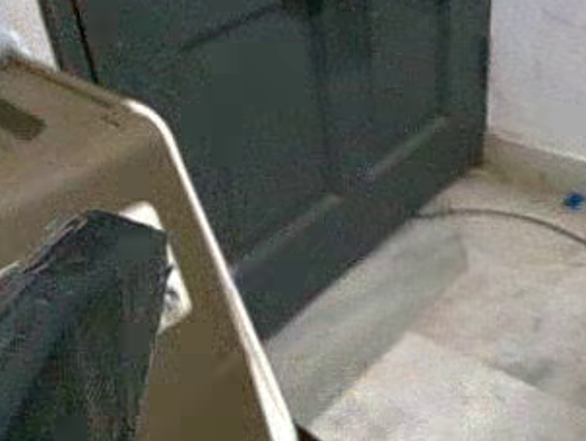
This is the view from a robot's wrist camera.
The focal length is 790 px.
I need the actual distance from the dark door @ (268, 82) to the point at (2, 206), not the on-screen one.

74.3 cm.

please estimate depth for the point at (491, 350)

109.7 cm.

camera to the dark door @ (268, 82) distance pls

100.3 cm.

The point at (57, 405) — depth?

7.2 cm.

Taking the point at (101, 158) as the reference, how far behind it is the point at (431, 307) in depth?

87.5 cm.

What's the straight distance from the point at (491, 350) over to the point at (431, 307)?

12.0 cm.

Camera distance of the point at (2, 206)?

28.3 cm.

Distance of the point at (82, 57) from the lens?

80.6 cm.

